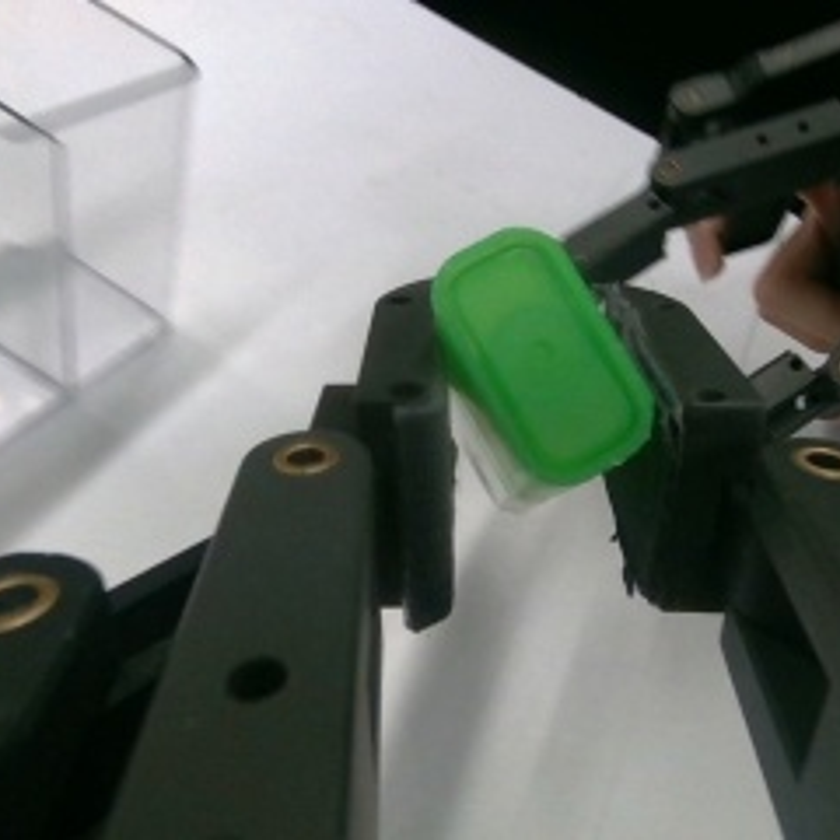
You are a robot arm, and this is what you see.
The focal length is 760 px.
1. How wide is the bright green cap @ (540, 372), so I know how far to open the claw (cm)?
about 1.7 centimetres
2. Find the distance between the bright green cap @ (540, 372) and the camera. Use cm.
about 8.4 centimetres
